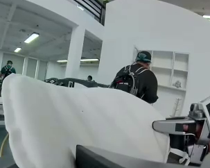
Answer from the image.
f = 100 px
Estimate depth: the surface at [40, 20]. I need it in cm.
Around 218.9cm.
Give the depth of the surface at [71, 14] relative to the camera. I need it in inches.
I'd estimate 77.9in.
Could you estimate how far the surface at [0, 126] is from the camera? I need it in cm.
114.0cm or so.
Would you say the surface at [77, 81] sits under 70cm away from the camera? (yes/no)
no
